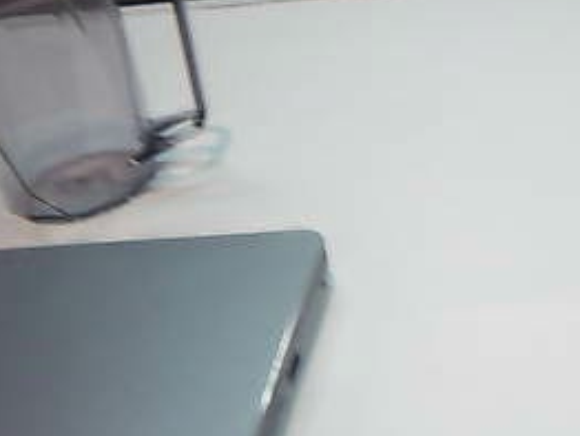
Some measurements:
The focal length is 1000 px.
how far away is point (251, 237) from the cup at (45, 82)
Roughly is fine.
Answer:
12 cm
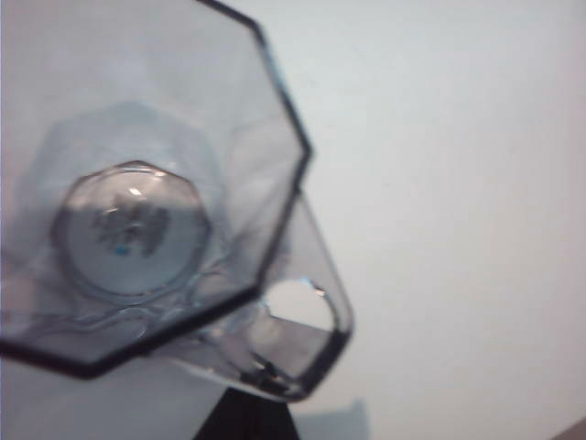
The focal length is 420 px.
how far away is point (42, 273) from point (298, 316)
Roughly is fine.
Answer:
10 cm
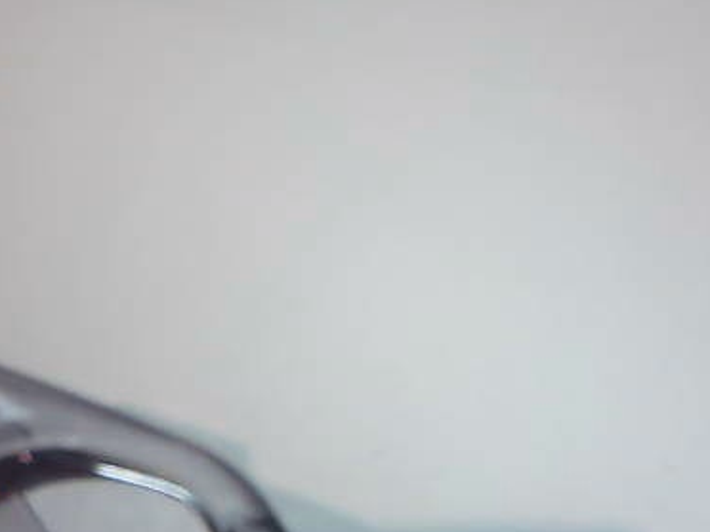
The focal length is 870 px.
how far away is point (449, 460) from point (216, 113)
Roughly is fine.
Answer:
13 cm
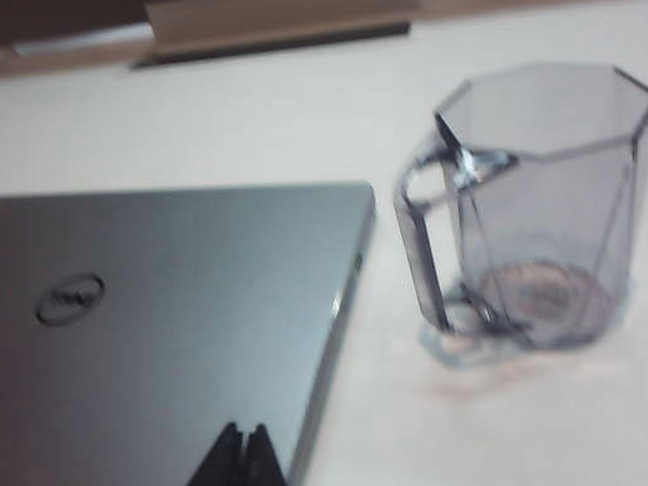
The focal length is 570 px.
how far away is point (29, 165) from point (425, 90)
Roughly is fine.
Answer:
39 cm
